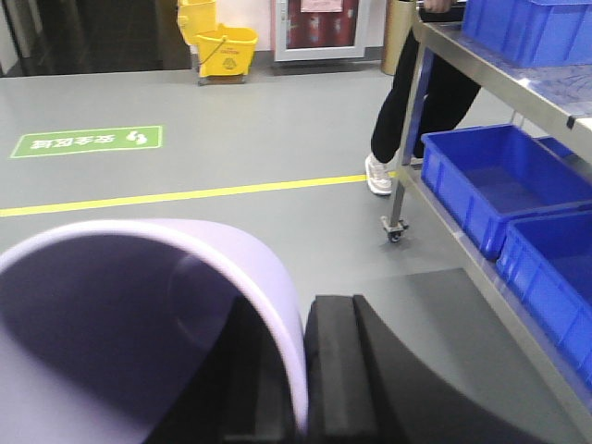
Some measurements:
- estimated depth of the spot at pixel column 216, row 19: 3.37 m
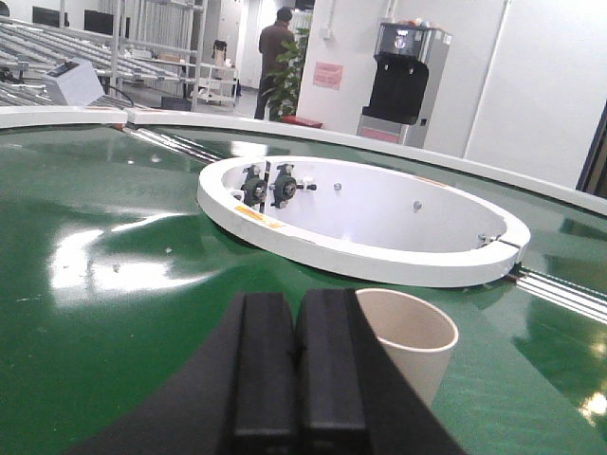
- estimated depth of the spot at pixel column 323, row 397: 0.08 m
